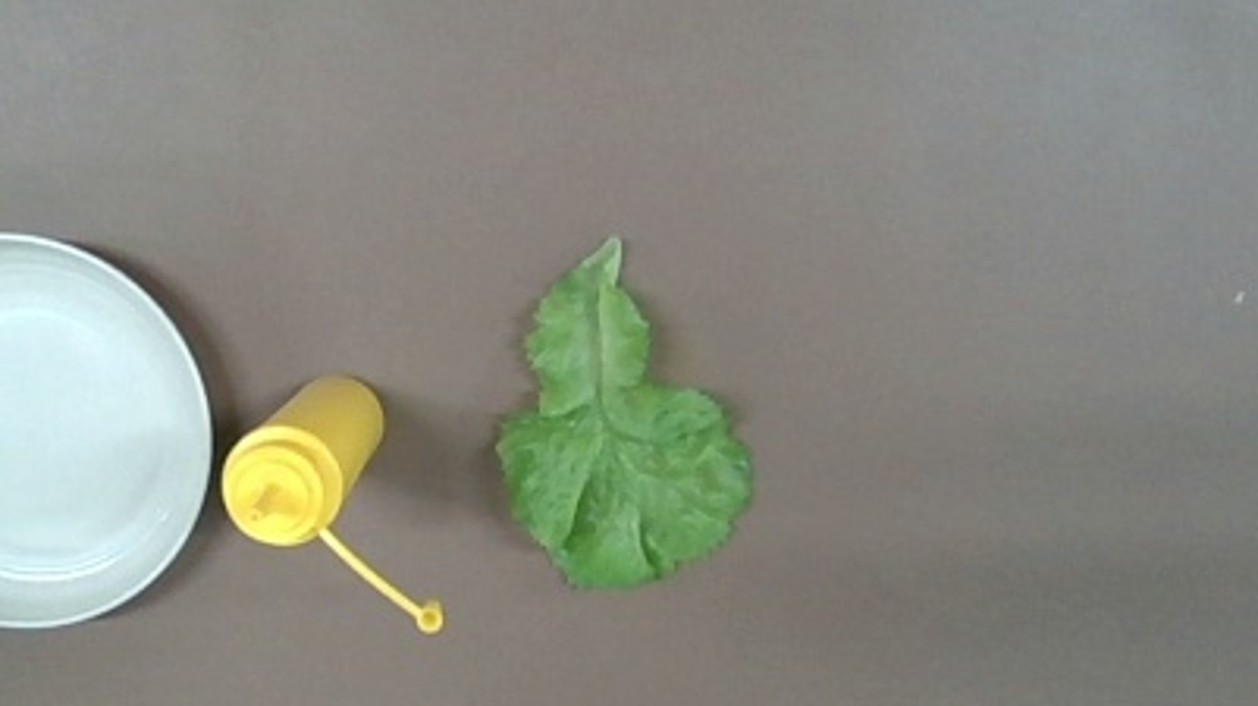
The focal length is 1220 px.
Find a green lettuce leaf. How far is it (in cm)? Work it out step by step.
Pixel: (625, 469)
Opposite edges: (533, 324), (682, 564)
Apparent size = sqrt((682 - 533)**2 + (564 - 324)**2) = 282 px
Real size ~ 13.9 cm
Distance = focal length * real size / apparent size = 1220 * 13.9 / 282 = 60.1 cm
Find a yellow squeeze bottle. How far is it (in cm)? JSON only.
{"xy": [293, 469], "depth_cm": 45.9}
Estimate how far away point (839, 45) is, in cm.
57.7
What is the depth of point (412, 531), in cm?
61.9
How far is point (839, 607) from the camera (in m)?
0.61
